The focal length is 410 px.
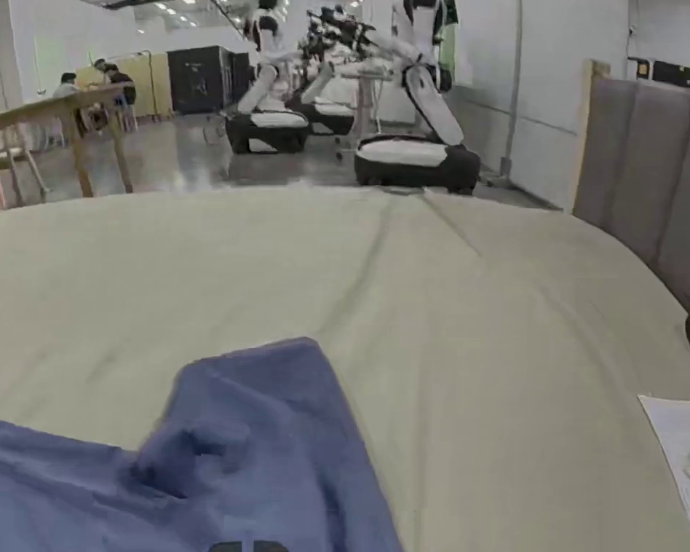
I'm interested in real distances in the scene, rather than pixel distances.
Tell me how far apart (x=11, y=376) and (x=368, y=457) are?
0.337m

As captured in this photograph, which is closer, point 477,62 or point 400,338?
point 400,338

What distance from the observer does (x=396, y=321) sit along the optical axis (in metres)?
0.427

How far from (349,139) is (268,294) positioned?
417.4 centimetres

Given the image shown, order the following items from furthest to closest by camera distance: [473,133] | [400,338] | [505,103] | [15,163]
[473,133] → [505,103] → [15,163] → [400,338]

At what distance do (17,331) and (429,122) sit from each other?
233.3 cm

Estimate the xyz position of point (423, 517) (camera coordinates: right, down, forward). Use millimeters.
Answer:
(56, 146, 228)

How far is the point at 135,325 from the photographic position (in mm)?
382

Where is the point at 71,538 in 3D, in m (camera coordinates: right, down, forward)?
(-0.157, 0.150, 0.168)

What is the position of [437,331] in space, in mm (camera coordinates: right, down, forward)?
(94, 53, 416)

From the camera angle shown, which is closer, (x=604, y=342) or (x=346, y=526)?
(x=346, y=526)

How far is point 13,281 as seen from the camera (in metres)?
0.472

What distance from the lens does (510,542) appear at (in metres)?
0.215

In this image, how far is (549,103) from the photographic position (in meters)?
2.515

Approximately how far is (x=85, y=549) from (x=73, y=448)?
0.274 feet

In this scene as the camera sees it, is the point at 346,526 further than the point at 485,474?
No

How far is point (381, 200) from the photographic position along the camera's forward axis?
832 millimetres

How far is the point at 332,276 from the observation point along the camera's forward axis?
1.670 ft

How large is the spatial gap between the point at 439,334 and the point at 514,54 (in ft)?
10.283

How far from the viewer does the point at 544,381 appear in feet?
1.186

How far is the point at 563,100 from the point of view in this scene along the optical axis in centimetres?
237.2

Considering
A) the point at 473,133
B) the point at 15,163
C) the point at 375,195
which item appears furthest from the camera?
the point at 473,133

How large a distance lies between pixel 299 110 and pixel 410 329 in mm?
4344
